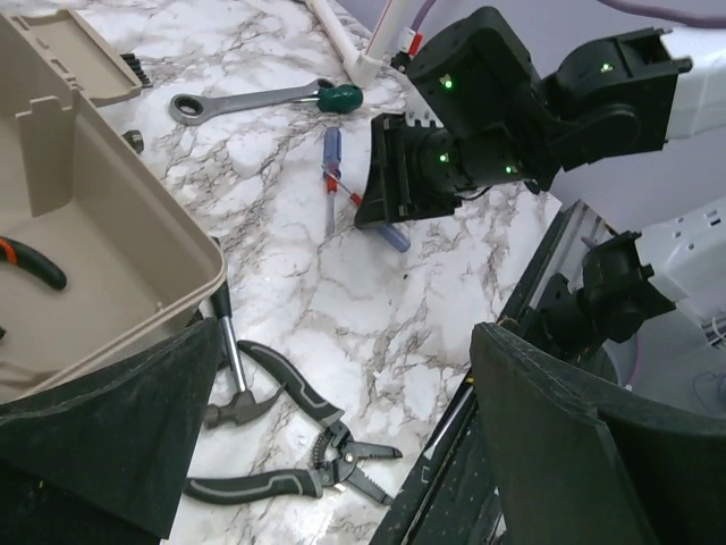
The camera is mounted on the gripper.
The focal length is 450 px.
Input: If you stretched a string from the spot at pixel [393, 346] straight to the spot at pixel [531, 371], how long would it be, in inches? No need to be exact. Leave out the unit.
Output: 13
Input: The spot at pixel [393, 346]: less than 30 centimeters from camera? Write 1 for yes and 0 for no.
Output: 0
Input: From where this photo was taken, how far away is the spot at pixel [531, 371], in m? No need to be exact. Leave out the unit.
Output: 0.10
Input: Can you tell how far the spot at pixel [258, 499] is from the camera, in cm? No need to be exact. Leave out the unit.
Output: 31
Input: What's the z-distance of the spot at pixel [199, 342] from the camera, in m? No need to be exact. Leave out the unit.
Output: 0.13
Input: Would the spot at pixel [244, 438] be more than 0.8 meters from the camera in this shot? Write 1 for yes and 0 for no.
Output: 0
